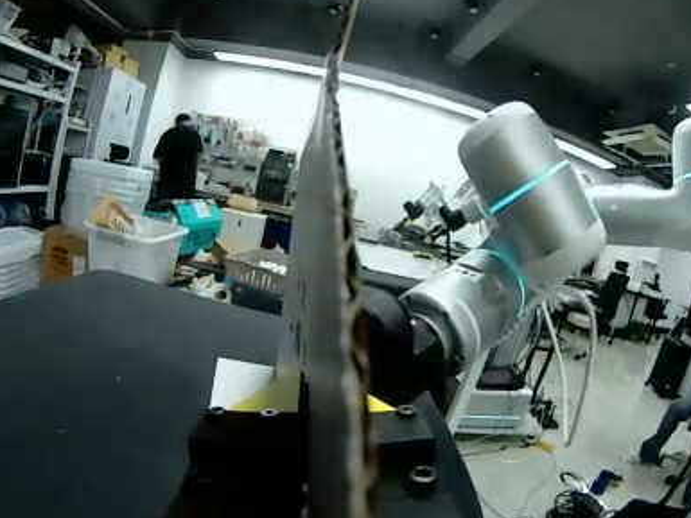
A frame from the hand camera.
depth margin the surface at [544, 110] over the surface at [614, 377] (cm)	126
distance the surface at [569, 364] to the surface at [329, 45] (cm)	465
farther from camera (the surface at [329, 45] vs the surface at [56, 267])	surface at [329, 45]
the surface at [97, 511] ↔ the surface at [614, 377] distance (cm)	442
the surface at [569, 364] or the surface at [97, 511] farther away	surface at [569, 364]
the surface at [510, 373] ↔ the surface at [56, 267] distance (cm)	243
